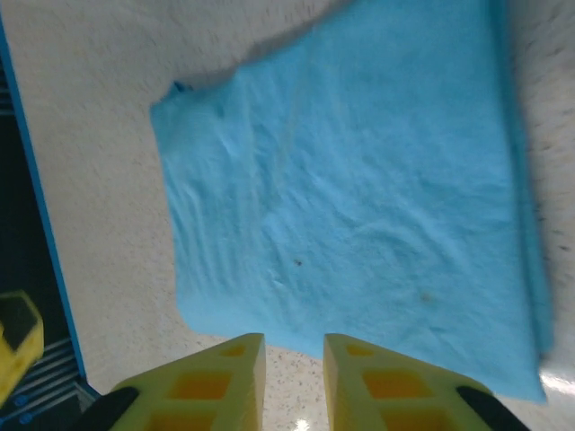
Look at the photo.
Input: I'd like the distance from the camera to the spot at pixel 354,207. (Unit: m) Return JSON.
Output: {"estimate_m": 0.191}
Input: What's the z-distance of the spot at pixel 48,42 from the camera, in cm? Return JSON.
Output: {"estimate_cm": 43.9}
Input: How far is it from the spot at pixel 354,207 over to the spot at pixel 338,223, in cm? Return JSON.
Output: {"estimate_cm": 1.4}
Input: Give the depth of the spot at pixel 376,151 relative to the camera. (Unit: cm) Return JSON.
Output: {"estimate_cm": 17.7}
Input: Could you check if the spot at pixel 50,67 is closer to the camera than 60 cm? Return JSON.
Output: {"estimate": true}
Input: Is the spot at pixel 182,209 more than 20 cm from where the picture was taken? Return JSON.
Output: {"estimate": true}
